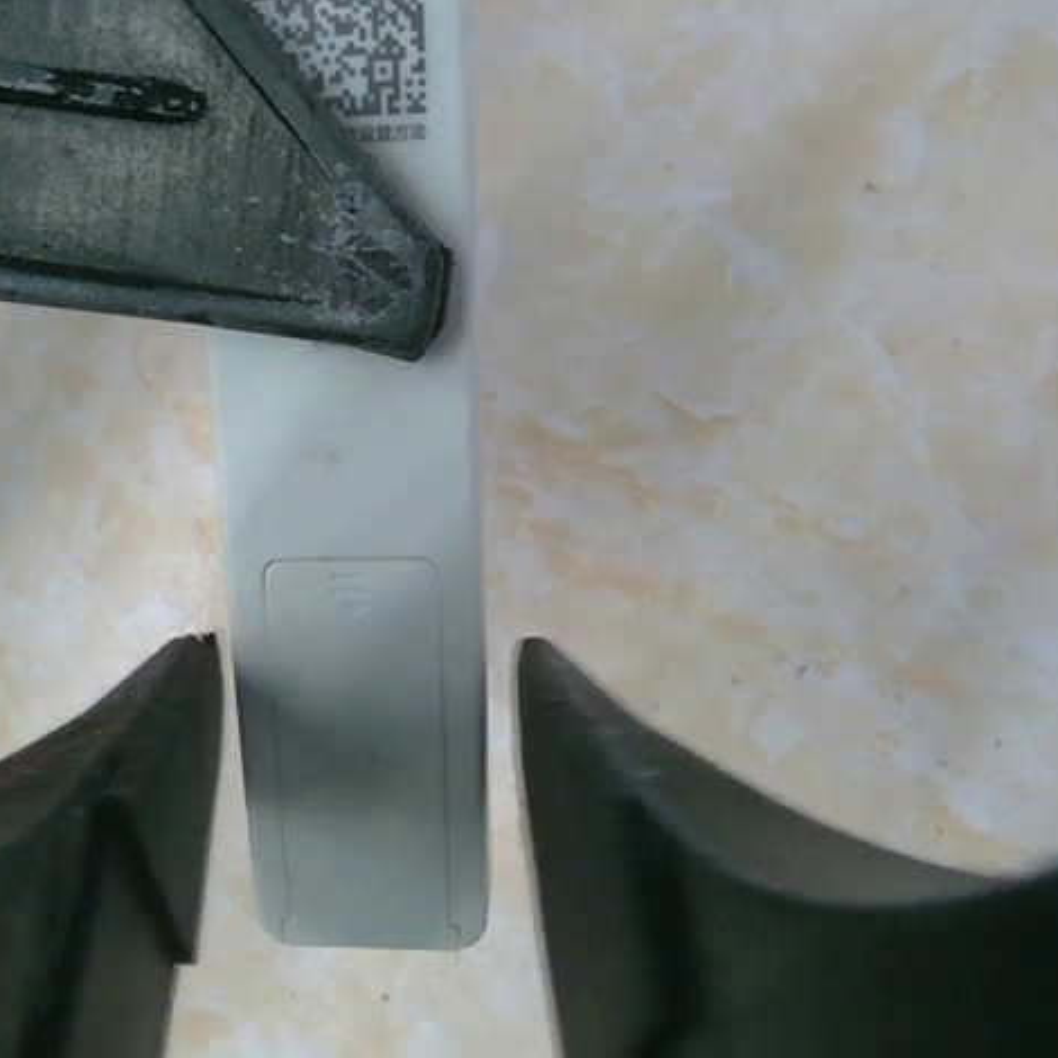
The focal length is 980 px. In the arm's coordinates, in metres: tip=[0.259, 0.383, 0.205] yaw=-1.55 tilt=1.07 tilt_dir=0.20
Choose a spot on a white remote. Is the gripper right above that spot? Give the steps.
White remote: pixel (359, 766)
Spot straight below the gripper: (364, 658)
Error right in the image ~ 0.002 m
Error up in the image ~ -0.015 m
Image right, in the arm's axes = (cos(yaw), sin(yaw)) = (cos(-1.55), sin(-1.55)) = (0.021, -1.000)
Image up, in the arm's axes = (-sin(yaw), cos(yaw)) = (1.000, 0.021)
Move = error right * image right + error up * image up = 0.002 * (0.021, -1.000) + (-0.015) * (1.000, 0.021) = (-0.015, -0.002) m
Goal = tip + move = (0.259, 0.383) + (-0.015, -0.002) = (0.244, 0.381) m
Length of the move = sqrt((-0.015)**2 + (-0.002)**2) = 0.015 m
Lined up (within 0.02 m)? 0.015 < 0.02, so yes
